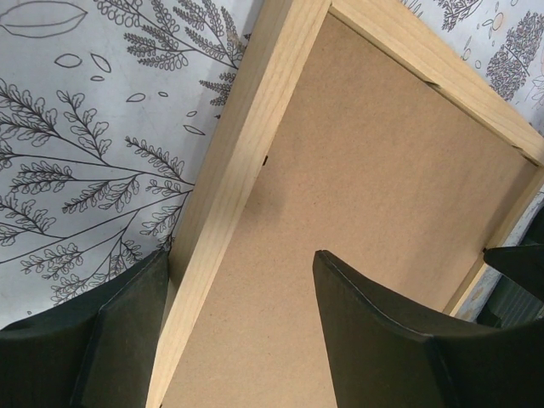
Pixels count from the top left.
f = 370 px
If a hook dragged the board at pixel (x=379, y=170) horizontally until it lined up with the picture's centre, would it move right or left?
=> left
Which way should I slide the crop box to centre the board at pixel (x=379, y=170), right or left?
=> right
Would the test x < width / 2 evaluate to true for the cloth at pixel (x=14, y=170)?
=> yes
